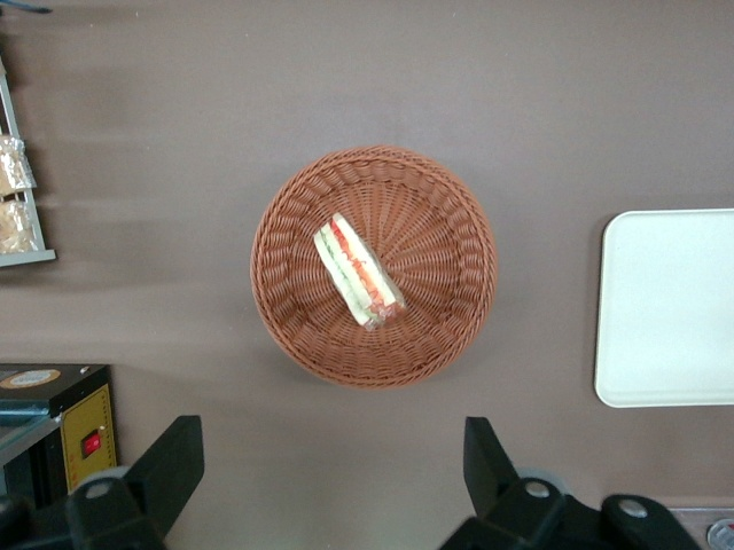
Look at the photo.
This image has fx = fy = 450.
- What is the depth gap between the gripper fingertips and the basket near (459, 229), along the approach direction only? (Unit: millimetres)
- That'd be 395 millimetres.
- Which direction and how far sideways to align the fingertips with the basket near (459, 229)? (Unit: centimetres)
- Roughly 12.4 centimetres right.
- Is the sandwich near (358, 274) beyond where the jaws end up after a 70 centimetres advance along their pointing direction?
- no
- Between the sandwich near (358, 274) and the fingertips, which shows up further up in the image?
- In the image, the sandwich near (358, 274) appears further up.
